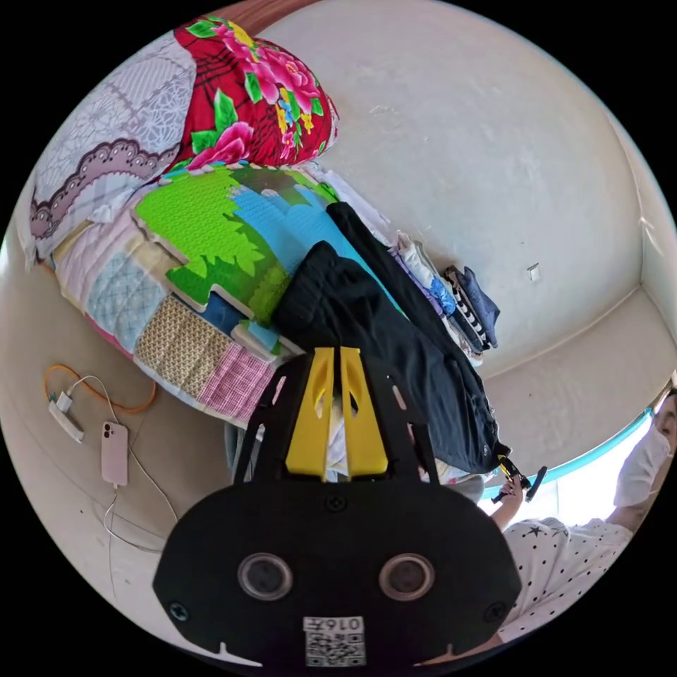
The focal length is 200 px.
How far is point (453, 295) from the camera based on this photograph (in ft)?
2.35

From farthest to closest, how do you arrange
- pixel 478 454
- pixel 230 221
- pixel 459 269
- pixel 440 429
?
pixel 459 269 > pixel 478 454 > pixel 440 429 > pixel 230 221

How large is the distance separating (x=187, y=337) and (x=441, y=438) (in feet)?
1.38

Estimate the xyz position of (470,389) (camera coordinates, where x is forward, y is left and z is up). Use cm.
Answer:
(55.6, -42.2, -14.4)

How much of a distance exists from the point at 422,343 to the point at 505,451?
54.4 cm

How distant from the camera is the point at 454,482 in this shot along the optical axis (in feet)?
1.40

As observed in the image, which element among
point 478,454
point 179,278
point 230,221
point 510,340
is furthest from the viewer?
point 510,340

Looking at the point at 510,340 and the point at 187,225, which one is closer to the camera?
the point at 187,225

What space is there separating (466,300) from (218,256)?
87.7 cm

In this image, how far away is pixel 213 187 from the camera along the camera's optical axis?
0.523ft

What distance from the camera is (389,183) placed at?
0.68 m

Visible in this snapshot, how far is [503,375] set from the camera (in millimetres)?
1429

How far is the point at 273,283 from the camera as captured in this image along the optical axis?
0.18 meters

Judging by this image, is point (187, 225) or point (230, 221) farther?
point (230, 221)

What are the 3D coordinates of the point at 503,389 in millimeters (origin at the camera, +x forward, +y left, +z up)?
(1382, -1437, -393)

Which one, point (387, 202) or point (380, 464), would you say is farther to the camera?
point (387, 202)

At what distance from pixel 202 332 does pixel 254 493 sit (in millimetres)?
138

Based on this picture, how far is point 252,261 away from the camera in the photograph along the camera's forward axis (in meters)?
0.17

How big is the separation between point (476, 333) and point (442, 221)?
0.55m

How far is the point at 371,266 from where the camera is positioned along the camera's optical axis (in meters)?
0.42

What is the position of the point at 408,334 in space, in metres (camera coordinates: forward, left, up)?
(0.376, -0.133, 0.021)

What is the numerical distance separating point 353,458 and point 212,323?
145 millimetres

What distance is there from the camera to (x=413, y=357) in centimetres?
35.5
